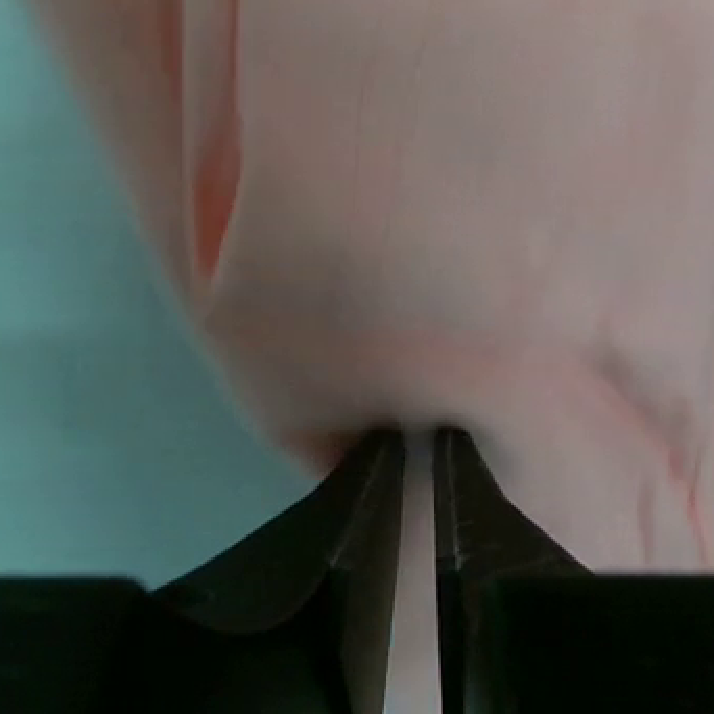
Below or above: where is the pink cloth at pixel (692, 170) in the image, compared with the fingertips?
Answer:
The pink cloth at pixel (692, 170) appears above the fingertips in the image.
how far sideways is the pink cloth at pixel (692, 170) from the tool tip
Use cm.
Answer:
That's 5 centimetres to the right.
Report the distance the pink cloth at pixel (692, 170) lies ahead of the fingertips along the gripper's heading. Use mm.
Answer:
35 millimetres in the pointing direction.
